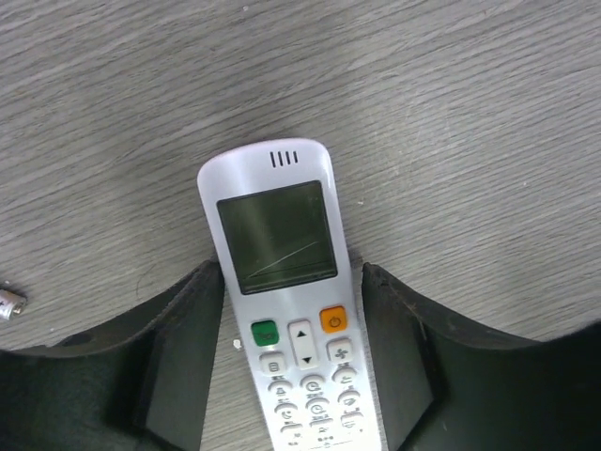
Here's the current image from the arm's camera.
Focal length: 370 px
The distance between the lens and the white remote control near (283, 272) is 13 cm.
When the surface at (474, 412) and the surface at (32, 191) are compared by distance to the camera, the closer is the surface at (474, 412).
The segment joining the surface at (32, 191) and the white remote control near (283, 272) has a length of 10 cm.
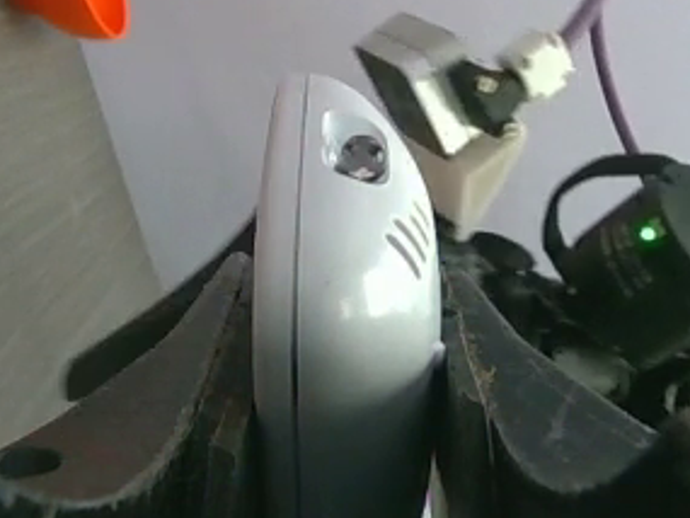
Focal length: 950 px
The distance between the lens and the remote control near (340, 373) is 9 cm.
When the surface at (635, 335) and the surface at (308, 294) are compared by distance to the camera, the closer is the surface at (308, 294).
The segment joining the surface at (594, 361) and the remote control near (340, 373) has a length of 27 cm.
